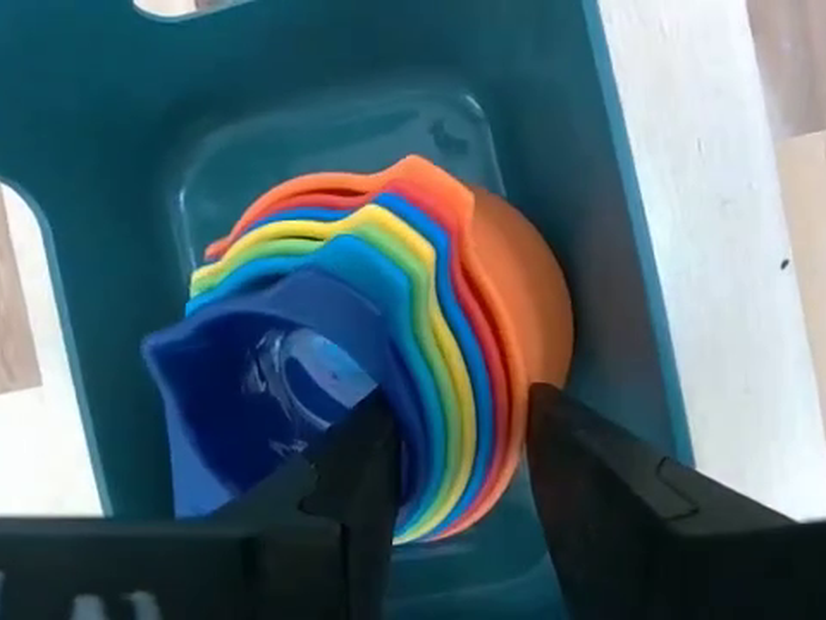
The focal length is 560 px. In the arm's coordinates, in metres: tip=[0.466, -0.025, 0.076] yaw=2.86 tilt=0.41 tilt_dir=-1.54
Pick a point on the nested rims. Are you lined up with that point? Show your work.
Nested rims: at (448, 405)
Where the gripper would land: (467, 410)
Error right in the picture: about -0.003 m
Error up in the picture: about 0.002 m
Picture right, in the arm's axes = (cos(yaw), sin(yaw)) = (cos(2.86), sin(2.86)) = (-0.961, 0.278)
Picture up, in the arm's axes = (-sin(yaw), cos(yaw)) = (-0.278, -0.961)
Move = error right * picture right + error up * picture up = -0.003 * (-0.961, 0.278) + 0.002 * (-0.278, -0.961) = (0.002, -0.003) m
Goal = tip + move = (0.466, -0.025) + (0.002, -0.003) = (0.468, -0.028) m
Distance to move = sqrt(0.002^2 + (-0.003)^2) = 0.004 m
Lined up (within 0.02 m)? 0.004 < 0.02, so yes
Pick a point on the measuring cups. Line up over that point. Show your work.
Measuring cups: at (424, 259)
Where the gripper would land: (467, 410)
Error right in the picture: about -0.007 m
Error up in the picture: about 0.027 m
Picture right, in the arm's axes = (cos(yaw), sin(yaw)) = (cos(2.86), sin(2.86)) = (-0.961, 0.278)
Picture up, in the arm's axes = (-sin(yaw), cos(yaw)) = (-0.278, -0.961)
Move = error right * picture right + error up * picture up = -0.007 * (-0.961, 0.278) + 0.027 * (-0.278, -0.961) = (-0.001, -0.028) m
Goal = tip + move = (0.466, -0.025) + (-0.001, -0.028) = (0.465, -0.053) m
Distance to move = sqrt((-0.001)^2 + (-0.028)^2) = 0.028 m
Lined up before the move (within 0.02 m)? 0.028 >= 0.02, so no
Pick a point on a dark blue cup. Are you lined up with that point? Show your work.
Dark blue cup: at (260, 405)
Where the gripper would land: (467, 410)
Error right in the picture: about -0.043 m
Error up in the picture: about 0.000 m
Picture right, in the arm's axes = (cos(yaw), sin(yaw)) = (cos(2.86), sin(2.86)) = (-0.961, 0.278)
Picture up, in the arm's axes = (-sin(yaw), cos(yaw)) = (-0.278, -0.961)
Move = error right * picture right + error up * picture up = -0.043 * (-0.961, 0.278) + 0.000 * (-0.278, -0.961) = (0.041, -0.012) m
Goal = tip + move = (0.466, -0.025) + (0.041, -0.012) = (0.507, -0.037) m
Distance to move = sqrt(0.041^2 + (-0.012)^2) = 0.043 m
Lined up (within 0.02 m)? 0.043 >= 0.02, so no
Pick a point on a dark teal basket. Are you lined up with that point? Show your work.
Dark teal basket: at (45, 155)
Where the gripper would land: (467, 410)
Error right in the picture: about -0.107 m
Error up in the picture: about 0.060 m
Picture right, in the arm's axes = (cos(yaw), sin(yaw)) = (cos(2.86), sin(2.86)) = (-0.961, 0.278)
Picture up, in the arm's axes = (-sin(yaw), cos(yaw)) = (-0.278, -0.961)
Move = error right * picture right + error up * picture up = -0.107 * (-0.961, 0.278) + 0.060 * (-0.278, -0.961) = (0.086, -0.087) m
Goal = tip + move = (0.466, -0.025) + (0.086, -0.087) = (0.552, -0.112) m
Distance to move = sqrt(0.086^2 + (-0.087)^2) = 0.122 m
Lined up (within 0.02 m)? 0.122 >= 0.02, so no
